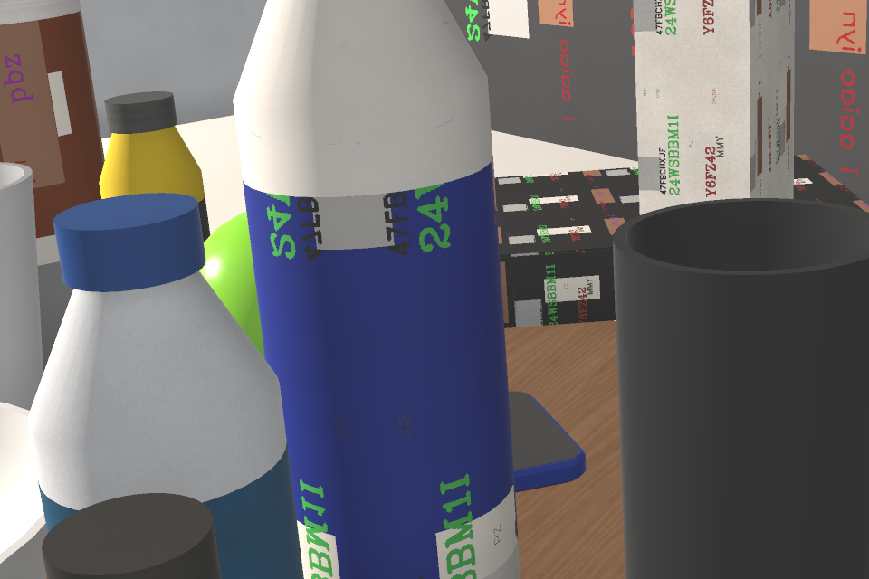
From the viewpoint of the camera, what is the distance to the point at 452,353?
1.128 feet

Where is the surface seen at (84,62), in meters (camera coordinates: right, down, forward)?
(-0.173, -0.112, 0.652)

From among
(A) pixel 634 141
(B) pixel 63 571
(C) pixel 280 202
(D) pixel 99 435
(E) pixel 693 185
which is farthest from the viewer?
(A) pixel 634 141

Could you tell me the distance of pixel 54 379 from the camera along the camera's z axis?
0.275 metres

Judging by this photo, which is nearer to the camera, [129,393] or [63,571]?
[63,571]

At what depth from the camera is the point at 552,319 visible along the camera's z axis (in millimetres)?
603

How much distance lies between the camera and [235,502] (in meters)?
0.277

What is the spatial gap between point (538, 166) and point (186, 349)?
0.662 meters

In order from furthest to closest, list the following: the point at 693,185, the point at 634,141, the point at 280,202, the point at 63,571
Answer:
the point at 634,141, the point at 693,185, the point at 280,202, the point at 63,571

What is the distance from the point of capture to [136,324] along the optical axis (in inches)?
10.60

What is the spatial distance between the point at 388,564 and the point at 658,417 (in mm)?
91

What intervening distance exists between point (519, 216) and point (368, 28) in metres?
0.340

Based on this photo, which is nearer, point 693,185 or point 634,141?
point 693,185

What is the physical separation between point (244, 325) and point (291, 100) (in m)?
0.203

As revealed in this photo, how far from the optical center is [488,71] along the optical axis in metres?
1.094

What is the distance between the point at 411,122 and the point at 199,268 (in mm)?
72

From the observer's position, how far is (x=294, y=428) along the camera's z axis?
356 mm

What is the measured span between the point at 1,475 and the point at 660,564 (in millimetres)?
208

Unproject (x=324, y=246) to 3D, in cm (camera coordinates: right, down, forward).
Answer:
(-2.7, -1.1, 33.0)

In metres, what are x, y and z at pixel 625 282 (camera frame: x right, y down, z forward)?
(0.045, -0.002, 0.310)

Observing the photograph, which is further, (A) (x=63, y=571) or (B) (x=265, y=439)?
(B) (x=265, y=439)

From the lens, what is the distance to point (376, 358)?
1.108 ft

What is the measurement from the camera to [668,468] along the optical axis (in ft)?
1.021
